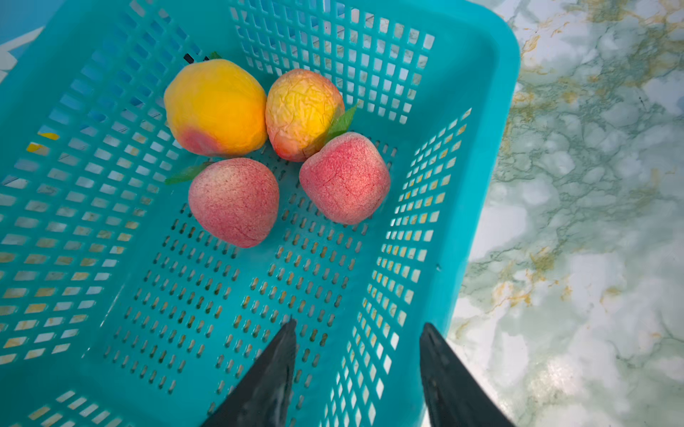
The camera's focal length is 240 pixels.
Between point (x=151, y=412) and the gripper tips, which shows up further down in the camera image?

point (x=151, y=412)

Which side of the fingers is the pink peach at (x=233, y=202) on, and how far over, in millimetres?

87 left

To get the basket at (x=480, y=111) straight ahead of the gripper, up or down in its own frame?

up

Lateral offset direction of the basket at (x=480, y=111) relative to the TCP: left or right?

right

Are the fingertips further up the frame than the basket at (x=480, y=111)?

no

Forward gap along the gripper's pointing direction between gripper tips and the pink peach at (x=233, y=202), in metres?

0.092

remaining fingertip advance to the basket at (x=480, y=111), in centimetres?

7.9

